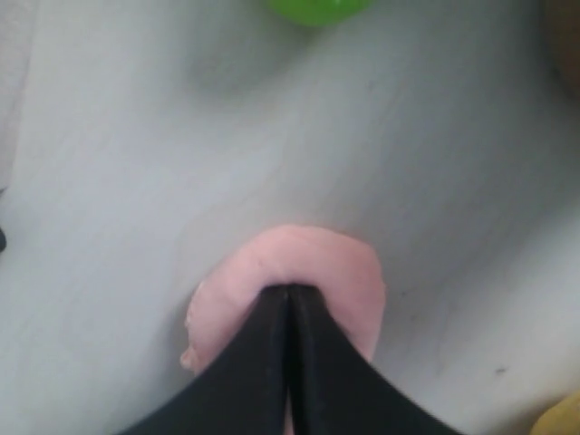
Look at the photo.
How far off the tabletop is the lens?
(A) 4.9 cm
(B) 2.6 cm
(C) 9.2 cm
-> C
